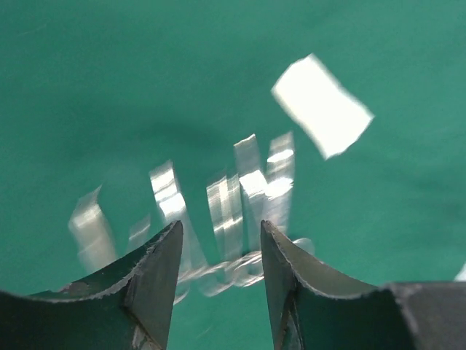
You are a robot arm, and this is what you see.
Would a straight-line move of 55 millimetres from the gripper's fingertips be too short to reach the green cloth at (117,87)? Yes
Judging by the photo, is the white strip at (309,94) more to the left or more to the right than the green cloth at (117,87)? Right
